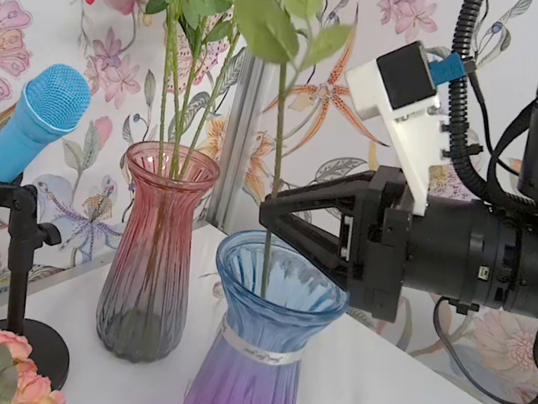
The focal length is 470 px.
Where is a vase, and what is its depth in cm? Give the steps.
Location: (142, 304)
Endpoints: (136, 361), (173, 157)
Apparent span = sqrt((173 - 136)**2 + (361 - 157)**2) = 207 px
Real span ~ 21.3 cm
Depth = focal length * real span / apparent span = 470 * 21.3 / 207 = 48.4 cm
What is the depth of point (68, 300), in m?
0.591
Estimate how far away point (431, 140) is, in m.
0.275
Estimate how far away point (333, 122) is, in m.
0.760
